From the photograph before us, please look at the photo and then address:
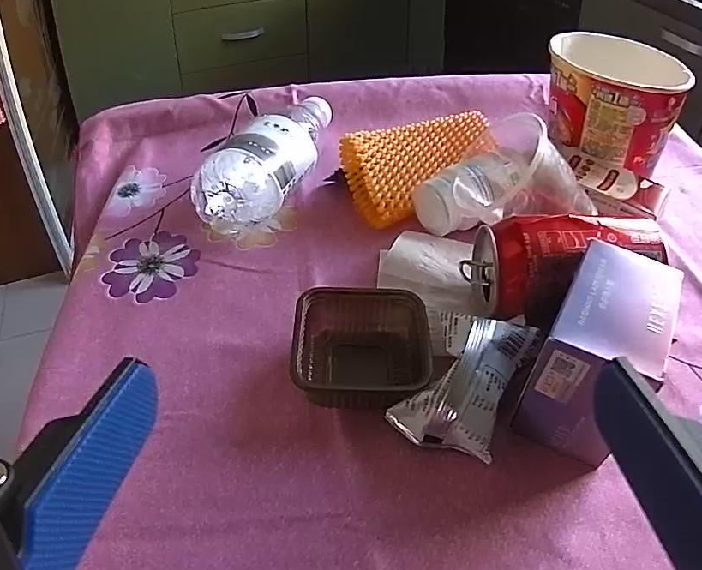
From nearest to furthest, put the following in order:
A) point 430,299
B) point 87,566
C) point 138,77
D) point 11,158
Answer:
1. point 87,566
2. point 430,299
3. point 11,158
4. point 138,77

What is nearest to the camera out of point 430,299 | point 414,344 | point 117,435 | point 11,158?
point 117,435

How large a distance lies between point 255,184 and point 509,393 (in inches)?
8.32

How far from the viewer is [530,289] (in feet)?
0.872

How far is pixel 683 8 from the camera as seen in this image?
2.418ft

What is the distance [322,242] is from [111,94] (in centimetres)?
157.5

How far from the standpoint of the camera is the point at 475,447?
0.764ft

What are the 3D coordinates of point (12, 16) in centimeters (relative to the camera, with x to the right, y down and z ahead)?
(-86.8, -63.7, 99.6)

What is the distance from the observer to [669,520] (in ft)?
0.241

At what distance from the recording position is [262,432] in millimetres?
259

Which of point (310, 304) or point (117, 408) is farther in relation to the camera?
point (310, 304)

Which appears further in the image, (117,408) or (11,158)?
(11,158)

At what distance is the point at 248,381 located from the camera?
0.282m

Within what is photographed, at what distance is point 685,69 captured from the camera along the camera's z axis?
1.177 feet

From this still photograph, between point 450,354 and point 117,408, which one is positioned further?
point 450,354

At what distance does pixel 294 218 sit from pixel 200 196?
7.3cm

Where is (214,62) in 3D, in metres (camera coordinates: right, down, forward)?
(-0.474, -0.746, 1.640)

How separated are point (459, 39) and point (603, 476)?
1540 millimetres

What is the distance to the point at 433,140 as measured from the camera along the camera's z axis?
0.394 metres

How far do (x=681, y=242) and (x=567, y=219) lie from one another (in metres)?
0.162

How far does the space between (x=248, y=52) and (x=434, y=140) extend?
1493 millimetres

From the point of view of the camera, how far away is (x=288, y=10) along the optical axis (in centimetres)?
160.9

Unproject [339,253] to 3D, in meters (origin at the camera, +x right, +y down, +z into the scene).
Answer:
(-0.008, -0.021, 0.357)
